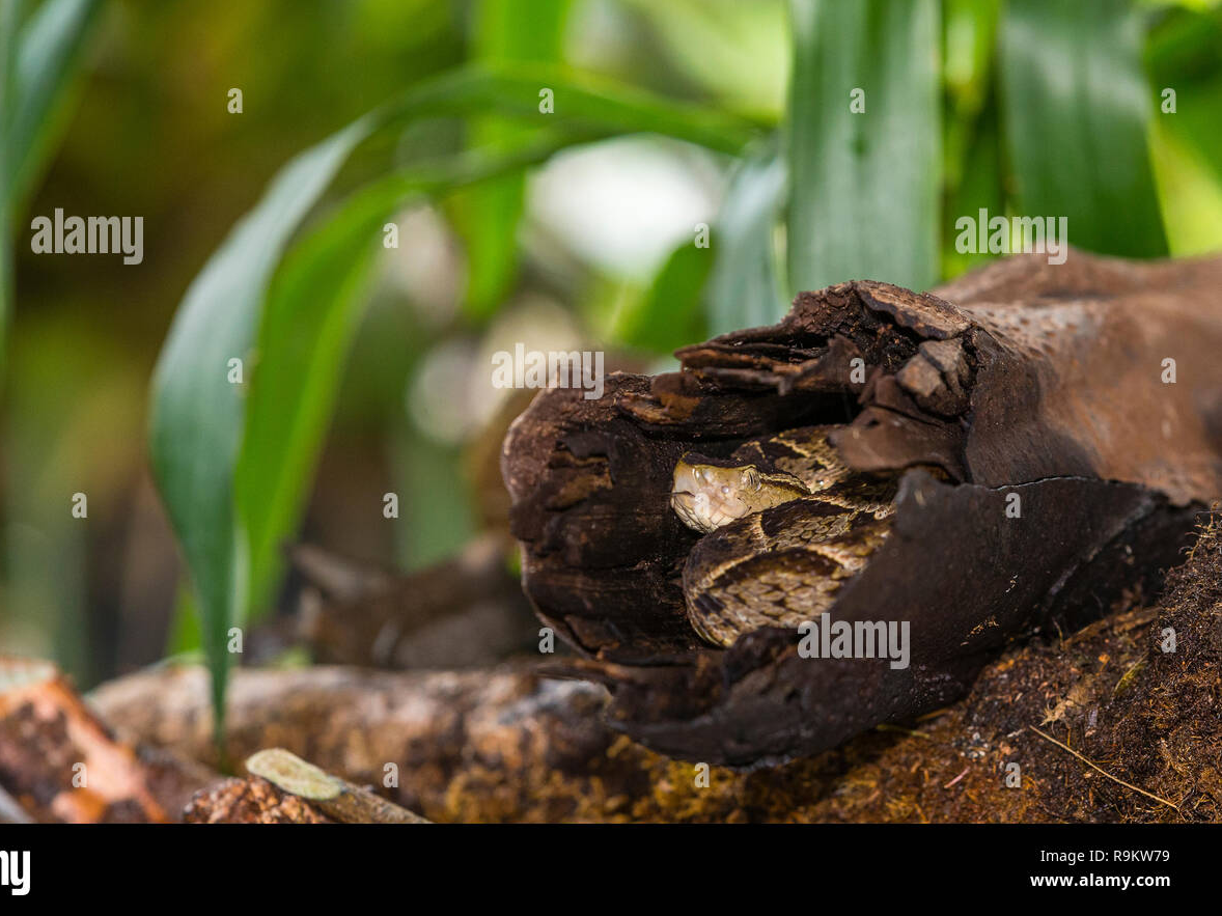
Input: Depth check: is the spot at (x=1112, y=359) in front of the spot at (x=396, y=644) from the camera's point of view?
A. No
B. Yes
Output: B
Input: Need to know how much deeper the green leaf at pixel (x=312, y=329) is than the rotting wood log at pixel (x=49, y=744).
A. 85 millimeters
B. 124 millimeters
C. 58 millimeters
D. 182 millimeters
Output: B
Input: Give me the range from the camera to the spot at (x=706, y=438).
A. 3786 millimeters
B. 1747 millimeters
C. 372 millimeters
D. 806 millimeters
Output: C
